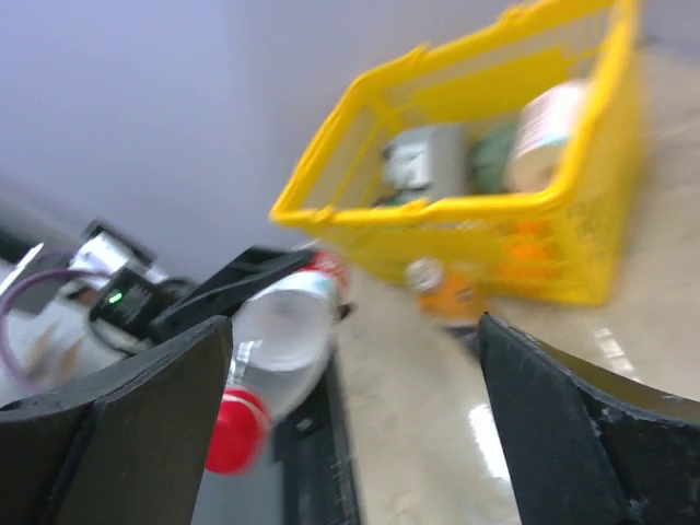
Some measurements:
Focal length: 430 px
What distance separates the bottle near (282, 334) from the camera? 0.261 m
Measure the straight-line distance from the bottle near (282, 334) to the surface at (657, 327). 0.421 m
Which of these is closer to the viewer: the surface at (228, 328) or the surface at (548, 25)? the surface at (228, 328)
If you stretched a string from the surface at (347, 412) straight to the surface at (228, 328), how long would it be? 0.562 m
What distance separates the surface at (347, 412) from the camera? 0.667 m
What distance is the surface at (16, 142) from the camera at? 0.698 m
